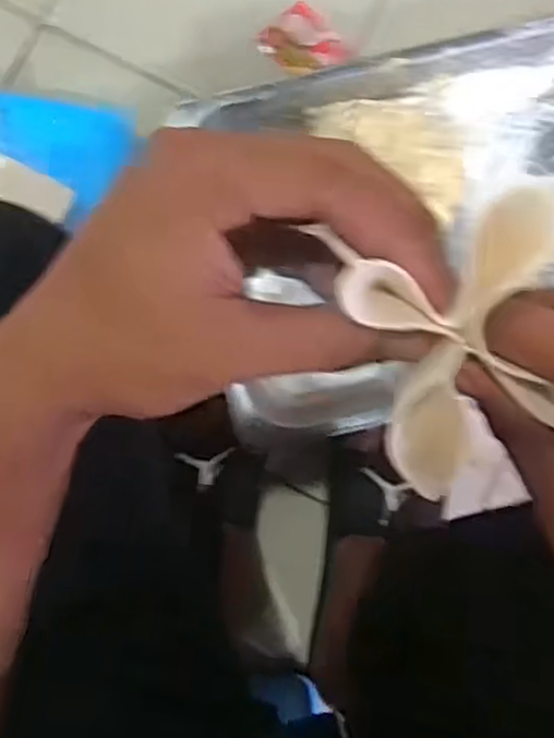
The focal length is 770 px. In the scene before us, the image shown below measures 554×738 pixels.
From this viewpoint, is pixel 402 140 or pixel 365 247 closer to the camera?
pixel 365 247

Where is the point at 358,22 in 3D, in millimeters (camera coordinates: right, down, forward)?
(84, -357, 758)

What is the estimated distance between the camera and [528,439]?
0.22 m

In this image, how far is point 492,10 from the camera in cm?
78.0

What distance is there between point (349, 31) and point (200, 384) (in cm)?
64.1

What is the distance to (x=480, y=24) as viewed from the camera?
2.566 feet

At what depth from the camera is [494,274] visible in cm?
20.8

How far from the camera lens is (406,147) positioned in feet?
2.36

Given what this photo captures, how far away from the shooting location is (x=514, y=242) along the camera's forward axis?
0.21 meters

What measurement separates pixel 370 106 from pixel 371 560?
0.41 meters

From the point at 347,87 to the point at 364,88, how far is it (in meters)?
0.02

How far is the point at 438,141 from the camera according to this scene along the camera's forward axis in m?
0.73

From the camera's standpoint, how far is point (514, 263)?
207mm

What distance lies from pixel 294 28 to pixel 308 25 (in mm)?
14

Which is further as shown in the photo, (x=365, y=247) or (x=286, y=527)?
(x=286, y=527)

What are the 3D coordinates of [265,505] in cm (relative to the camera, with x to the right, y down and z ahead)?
(-1.2, 12.7, 76.6)

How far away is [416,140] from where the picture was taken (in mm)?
721

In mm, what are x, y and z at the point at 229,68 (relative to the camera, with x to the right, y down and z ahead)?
(-48, -311, 762)

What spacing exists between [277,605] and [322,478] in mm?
124

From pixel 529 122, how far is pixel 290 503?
17.87 inches
